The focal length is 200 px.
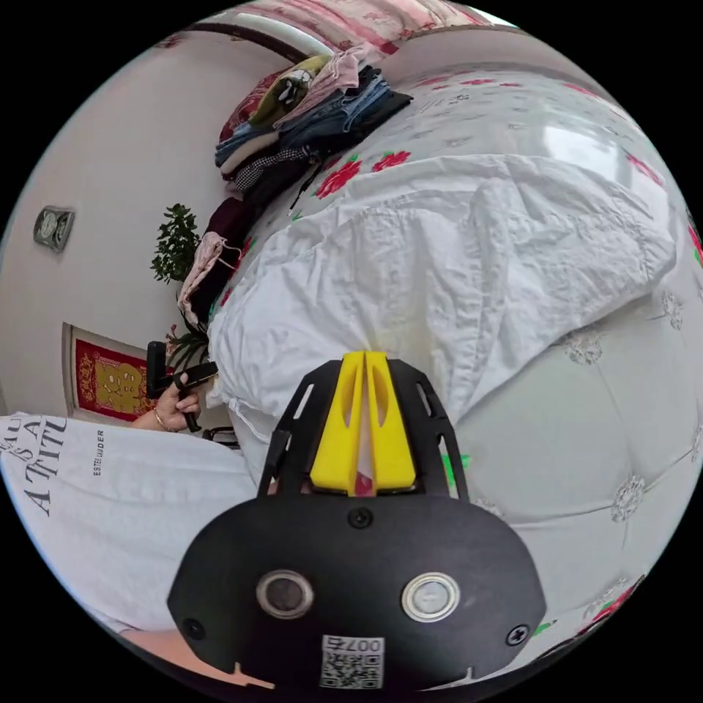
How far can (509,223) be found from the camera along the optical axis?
0.16m

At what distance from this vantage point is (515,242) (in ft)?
0.50

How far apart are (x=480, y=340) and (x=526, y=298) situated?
62 mm

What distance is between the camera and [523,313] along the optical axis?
14.2 centimetres

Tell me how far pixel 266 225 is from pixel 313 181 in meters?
0.32

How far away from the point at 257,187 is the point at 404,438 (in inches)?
55.72

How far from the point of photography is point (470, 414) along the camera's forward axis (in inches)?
6.23

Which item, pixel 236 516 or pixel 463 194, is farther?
pixel 463 194

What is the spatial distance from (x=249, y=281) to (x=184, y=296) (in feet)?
2.11

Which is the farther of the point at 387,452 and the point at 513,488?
the point at 513,488

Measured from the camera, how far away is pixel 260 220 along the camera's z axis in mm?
960

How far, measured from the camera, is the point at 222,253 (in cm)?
87.3

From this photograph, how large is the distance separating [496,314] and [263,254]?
25.28 inches

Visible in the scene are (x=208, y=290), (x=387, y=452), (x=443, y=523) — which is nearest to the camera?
(x=443, y=523)

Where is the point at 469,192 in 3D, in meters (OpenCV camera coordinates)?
(0.158, -0.226, 0.196)

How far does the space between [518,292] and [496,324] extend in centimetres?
4.0

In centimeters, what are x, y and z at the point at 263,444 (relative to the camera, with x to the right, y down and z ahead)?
(-15.9, 15.2, 32.7)

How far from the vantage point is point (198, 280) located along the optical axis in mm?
839

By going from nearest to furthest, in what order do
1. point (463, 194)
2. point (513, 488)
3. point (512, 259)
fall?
point (513, 488), point (512, 259), point (463, 194)

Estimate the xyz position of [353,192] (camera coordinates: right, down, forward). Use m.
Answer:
(0.000, -0.377, 0.378)

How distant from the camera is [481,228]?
0.573ft

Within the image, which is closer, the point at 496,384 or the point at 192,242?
the point at 496,384

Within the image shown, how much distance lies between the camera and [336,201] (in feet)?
1.37
